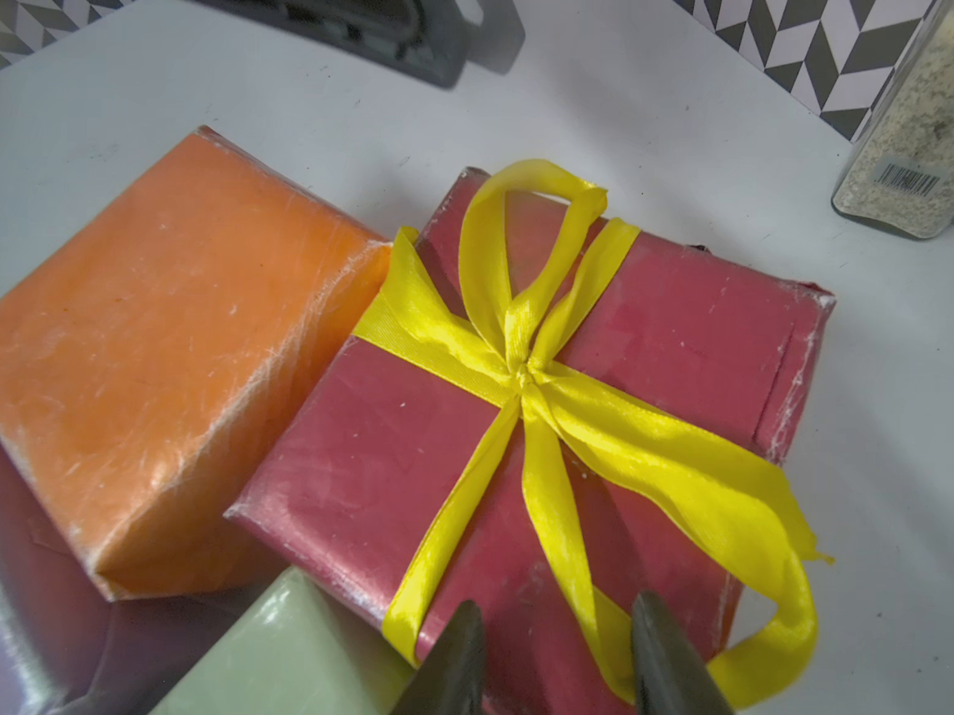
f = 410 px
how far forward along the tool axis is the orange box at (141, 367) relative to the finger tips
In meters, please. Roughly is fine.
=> ~0.07 meters
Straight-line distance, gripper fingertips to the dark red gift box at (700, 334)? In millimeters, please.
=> ~86 millimeters
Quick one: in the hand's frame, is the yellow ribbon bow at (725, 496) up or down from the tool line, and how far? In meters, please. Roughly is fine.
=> Up 0.02 meters
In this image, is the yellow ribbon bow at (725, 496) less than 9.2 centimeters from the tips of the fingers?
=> Yes
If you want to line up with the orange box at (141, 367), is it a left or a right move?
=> Left
